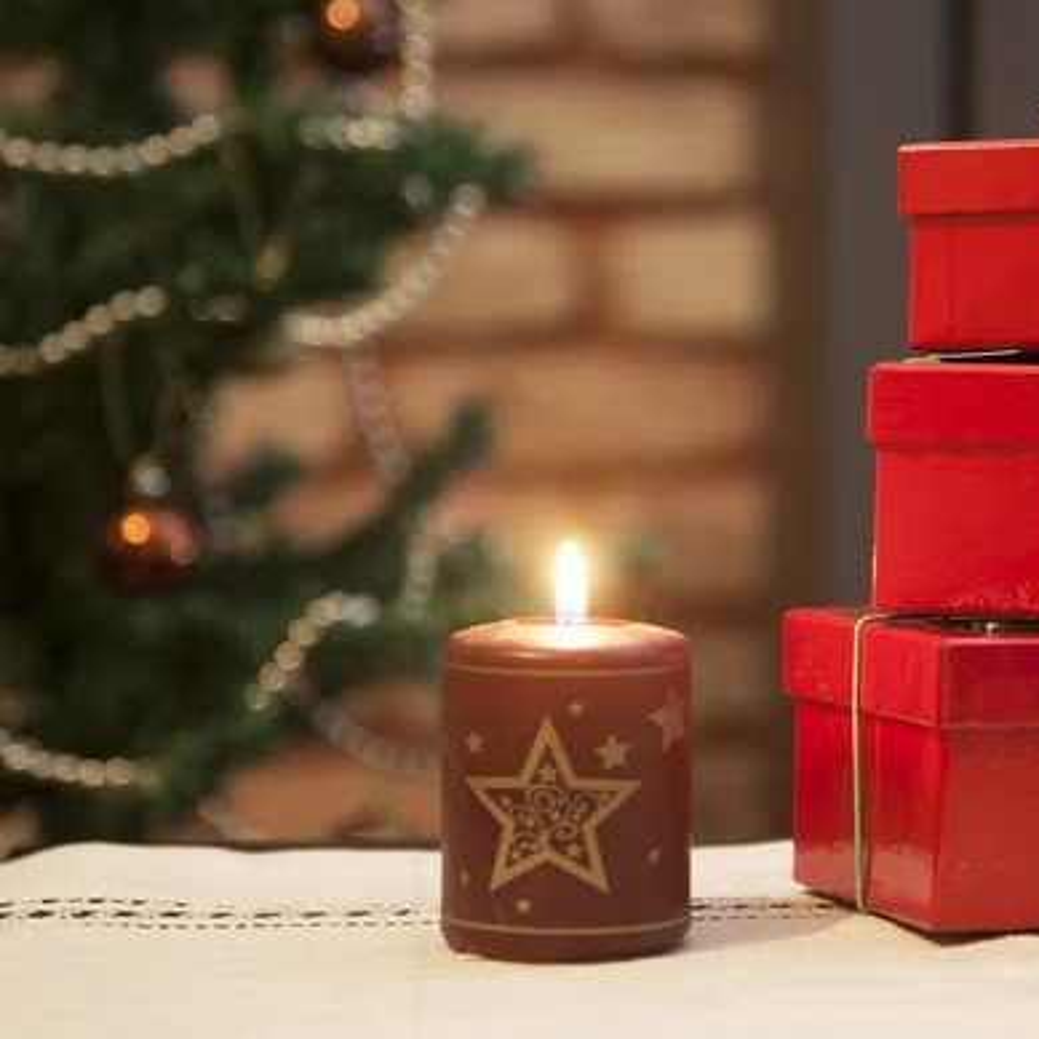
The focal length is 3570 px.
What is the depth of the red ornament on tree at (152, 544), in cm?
155.1
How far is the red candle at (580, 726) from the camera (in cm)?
98.7
